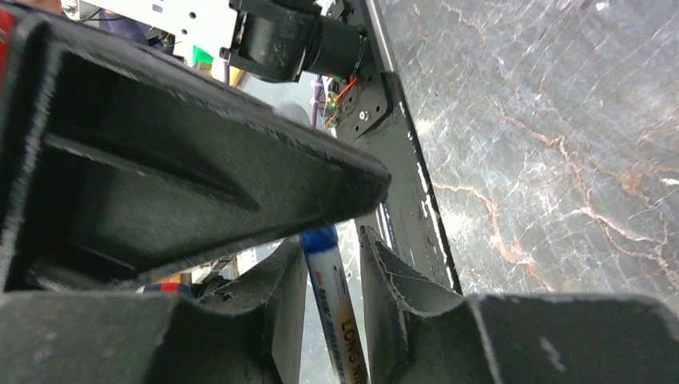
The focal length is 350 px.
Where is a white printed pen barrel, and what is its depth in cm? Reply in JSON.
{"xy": [343, 336], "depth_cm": 11.2}
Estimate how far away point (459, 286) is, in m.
0.28
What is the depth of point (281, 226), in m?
0.10
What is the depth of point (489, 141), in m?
0.27
